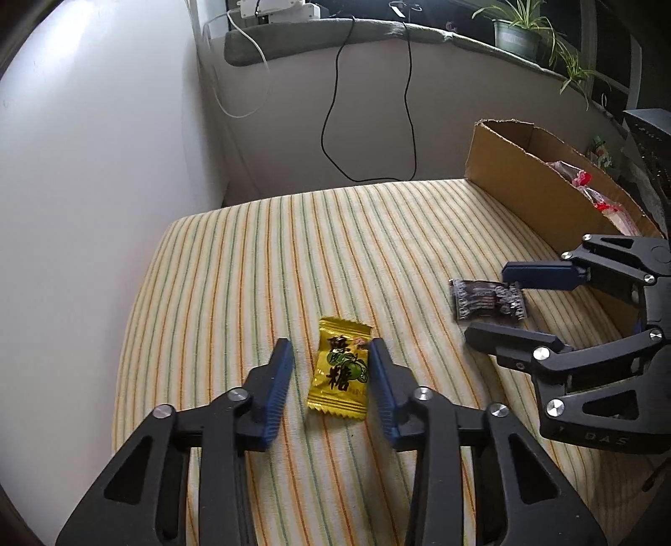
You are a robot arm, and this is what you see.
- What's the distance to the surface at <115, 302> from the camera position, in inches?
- Roughly 6 in from the viewpoint.
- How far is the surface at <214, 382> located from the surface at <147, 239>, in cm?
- Roughly 17 cm.
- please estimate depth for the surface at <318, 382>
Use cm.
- It's roughly 11 cm from the lens.
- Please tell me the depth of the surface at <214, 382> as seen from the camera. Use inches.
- Roughly 5 in.
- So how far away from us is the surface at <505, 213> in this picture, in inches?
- It's about 8 in away.
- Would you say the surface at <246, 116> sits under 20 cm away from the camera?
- No.
